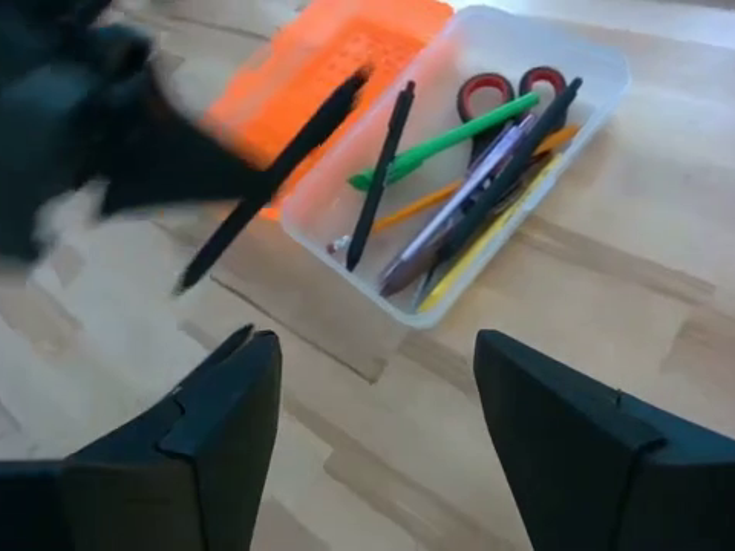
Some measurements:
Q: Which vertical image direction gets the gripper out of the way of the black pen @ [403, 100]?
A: down
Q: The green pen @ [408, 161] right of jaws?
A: yes
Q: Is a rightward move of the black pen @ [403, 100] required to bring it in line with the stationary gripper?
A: no
